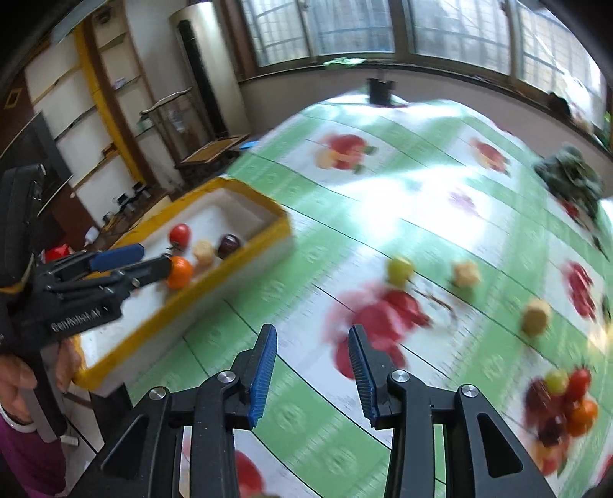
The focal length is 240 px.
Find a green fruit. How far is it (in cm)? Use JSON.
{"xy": [400, 268], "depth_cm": 19.3}
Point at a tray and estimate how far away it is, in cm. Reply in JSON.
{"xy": [249, 195], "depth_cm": 27.3}
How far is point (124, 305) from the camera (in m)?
0.24
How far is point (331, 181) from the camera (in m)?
0.31
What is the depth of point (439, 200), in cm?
25.7
